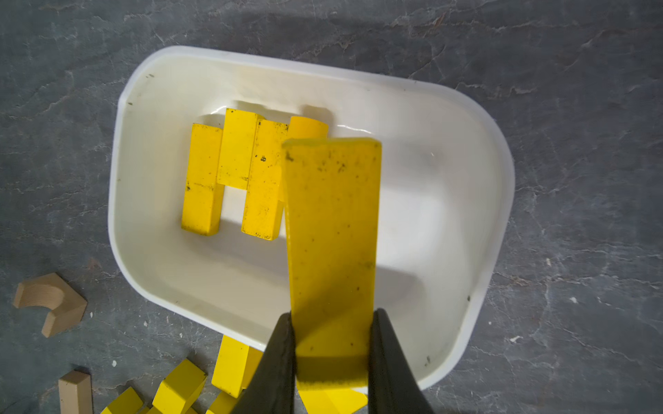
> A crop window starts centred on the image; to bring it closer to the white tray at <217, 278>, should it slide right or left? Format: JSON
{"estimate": "left"}
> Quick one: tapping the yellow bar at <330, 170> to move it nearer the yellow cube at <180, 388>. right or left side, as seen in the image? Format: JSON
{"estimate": "right"}
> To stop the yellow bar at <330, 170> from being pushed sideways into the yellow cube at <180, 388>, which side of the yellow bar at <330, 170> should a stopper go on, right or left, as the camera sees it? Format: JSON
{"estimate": "left"}
